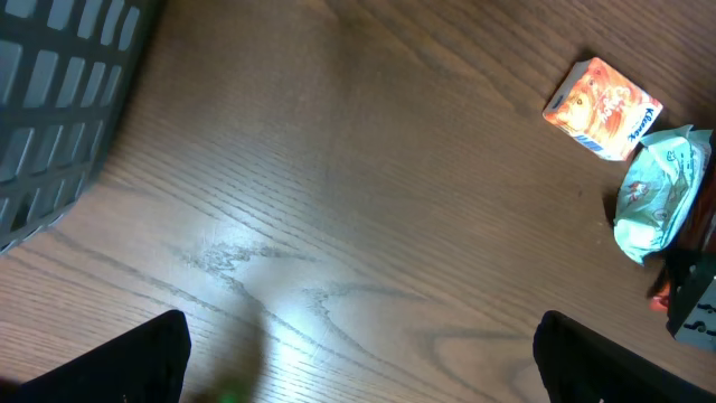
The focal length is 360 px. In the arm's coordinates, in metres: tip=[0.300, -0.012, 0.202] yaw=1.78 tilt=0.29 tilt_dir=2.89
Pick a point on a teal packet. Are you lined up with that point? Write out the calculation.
Teal packet: at (667, 169)
Going straight down, the gripper lands at: (326, 194)
Gap right in the image ≈ 0.285 m
Gap up in the image ≈ 0.022 m
Image right, in the arm's axes = (cos(yaw), sin(yaw)) = (cos(1.78), sin(1.78)) = (-0.208, 0.978)
Image up, in the arm's axes = (-sin(yaw), cos(yaw)) = (-0.978, -0.208)
Move = gap right × image right + gap up × image up = 0.285 × (-0.208, 0.978) + 0.022 × (-0.978, -0.208) = (-0.081, 0.274) m
Goal = tip + move = (0.300, -0.012) + (-0.081, 0.274) = (0.219, 0.262) m
Length of the move = √((-0.081)² + 0.274²) = 0.286 m
Lined up (within 0.02 m)? 0.286 ≥ 0.02, so no
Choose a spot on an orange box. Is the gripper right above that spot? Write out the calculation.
Orange box: at (602, 110)
Going straight down, the gripper lands at: (326, 194)
Gap right in the image ≈ 0.213 m
Gap up in the image ≈ 0.069 m
Image right, in the arm's axes = (cos(yaw), sin(yaw)) = (cos(1.78), sin(1.78)) = (-0.208, 0.978)
Image up, in the arm's axes = (-sin(yaw), cos(yaw)) = (-0.978, -0.208)
Move = gap right × image right + gap up × image up = 0.213 × (-0.208, 0.978) + 0.069 × (-0.978, -0.208) = (-0.112, 0.194) m
Goal = tip + move = (0.300, -0.012) + (-0.112, 0.194) = (0.188, 0.182) m
Length of the move = √((-0.112)² + 0.194²) = 0.224 m
Lined up (within 0.02 m)? 0.224 ≥ 0.02, so no
